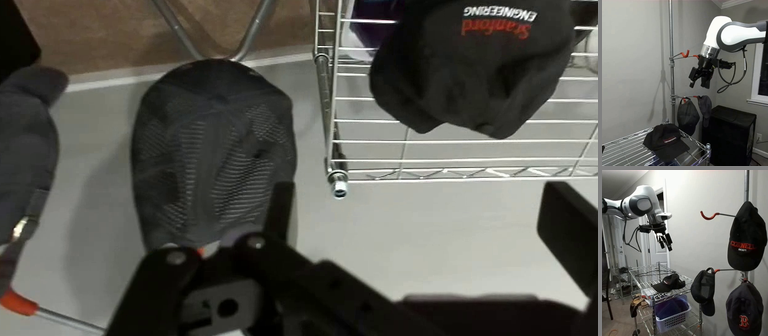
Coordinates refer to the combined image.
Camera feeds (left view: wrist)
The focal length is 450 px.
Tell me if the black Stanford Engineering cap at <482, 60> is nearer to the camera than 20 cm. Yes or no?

no

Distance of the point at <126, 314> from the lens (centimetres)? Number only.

9.3

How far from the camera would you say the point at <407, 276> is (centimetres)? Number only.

81.4

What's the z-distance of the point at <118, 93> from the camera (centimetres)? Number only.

145.8

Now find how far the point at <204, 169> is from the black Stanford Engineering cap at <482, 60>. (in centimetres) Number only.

27.0

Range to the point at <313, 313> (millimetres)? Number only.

88

